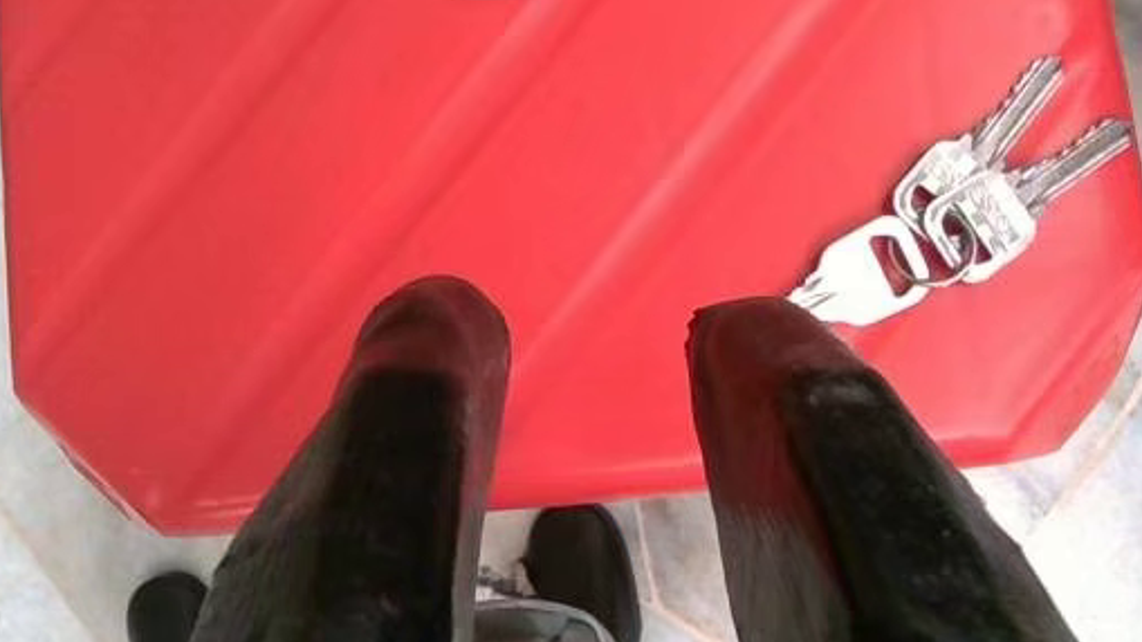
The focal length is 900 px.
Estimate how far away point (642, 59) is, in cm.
19.8
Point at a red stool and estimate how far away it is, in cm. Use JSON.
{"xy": [272, 156], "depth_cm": 20.9}
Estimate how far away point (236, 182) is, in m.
0.210
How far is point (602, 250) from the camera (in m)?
0.195
